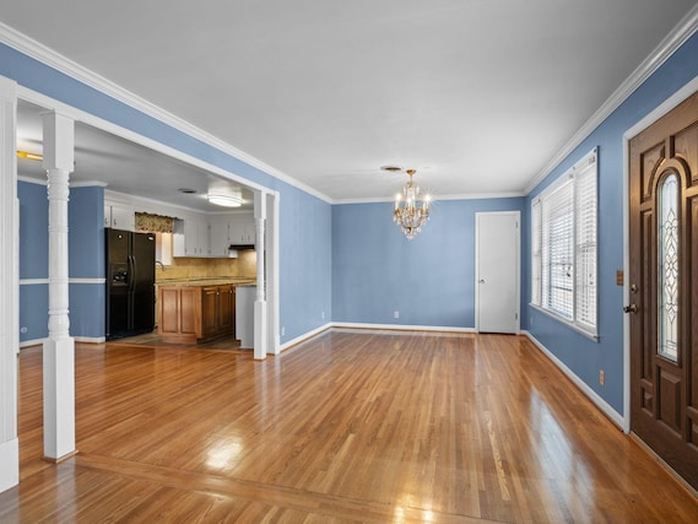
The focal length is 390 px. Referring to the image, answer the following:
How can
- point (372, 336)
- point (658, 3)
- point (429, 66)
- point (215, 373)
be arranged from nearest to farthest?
point (658, 3) → point (429, 66) → point (215, 373) → point (372, 336)

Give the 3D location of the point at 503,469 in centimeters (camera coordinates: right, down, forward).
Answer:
(93, 125, 231)

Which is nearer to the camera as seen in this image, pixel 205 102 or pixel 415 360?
pixel 205 102

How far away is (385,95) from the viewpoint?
296 centimetres

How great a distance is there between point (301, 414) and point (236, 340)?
12.0 feet

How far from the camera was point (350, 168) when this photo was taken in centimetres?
521

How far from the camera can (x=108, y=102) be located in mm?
2873

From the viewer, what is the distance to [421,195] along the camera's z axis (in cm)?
682

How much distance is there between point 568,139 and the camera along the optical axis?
396cm

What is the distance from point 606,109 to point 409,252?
4446 mm

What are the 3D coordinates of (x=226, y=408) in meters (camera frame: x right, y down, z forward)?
(-1.06, 1.27, 3.41)

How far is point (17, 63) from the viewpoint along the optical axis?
2.30 m

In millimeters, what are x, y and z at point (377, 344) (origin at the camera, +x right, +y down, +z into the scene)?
(453, 1302, 6141)

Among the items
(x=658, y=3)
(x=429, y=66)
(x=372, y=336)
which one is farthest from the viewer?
(x=372, y=336)

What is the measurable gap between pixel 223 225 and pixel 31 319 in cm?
385

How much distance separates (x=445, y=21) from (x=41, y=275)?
6.79 metres

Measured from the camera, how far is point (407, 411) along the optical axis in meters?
3.27

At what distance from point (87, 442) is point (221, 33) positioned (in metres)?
2.86

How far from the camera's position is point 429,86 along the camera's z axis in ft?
9.20

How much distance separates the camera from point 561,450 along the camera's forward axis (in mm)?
2518

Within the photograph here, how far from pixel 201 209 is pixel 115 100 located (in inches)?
230

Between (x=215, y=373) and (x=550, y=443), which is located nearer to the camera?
(x=550, y=443)

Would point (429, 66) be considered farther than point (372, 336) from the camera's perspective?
No
